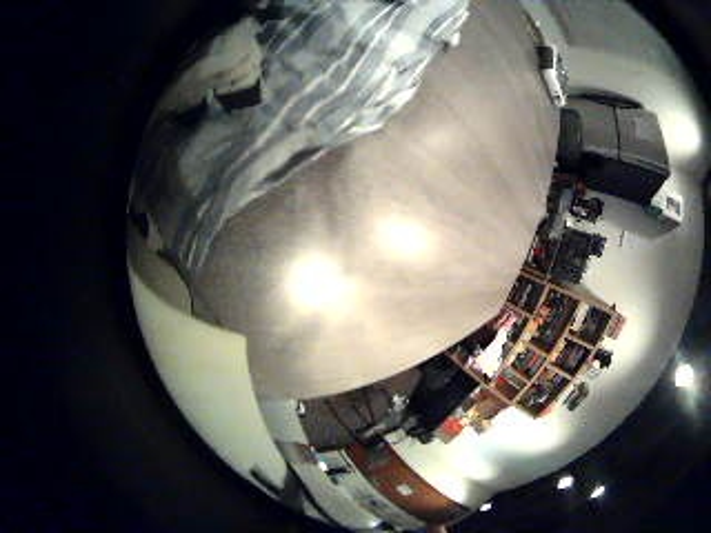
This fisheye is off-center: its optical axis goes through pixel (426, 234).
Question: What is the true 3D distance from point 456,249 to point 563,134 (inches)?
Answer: 58.9 in

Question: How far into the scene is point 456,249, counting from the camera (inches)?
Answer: 8.3 in

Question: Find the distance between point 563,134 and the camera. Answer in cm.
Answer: 93.3 cm

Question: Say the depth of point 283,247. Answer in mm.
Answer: 90 mm

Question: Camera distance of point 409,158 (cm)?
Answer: 13.3 cm

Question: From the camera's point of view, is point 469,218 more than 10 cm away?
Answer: yes

